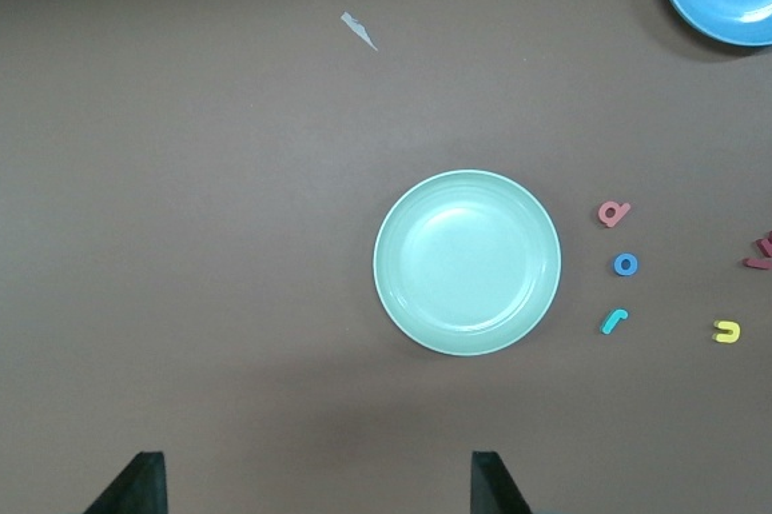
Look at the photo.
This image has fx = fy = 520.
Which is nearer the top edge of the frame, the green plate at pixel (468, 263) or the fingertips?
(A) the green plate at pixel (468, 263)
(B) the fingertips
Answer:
A
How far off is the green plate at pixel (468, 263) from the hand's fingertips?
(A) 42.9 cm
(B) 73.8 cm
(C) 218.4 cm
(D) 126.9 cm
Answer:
A
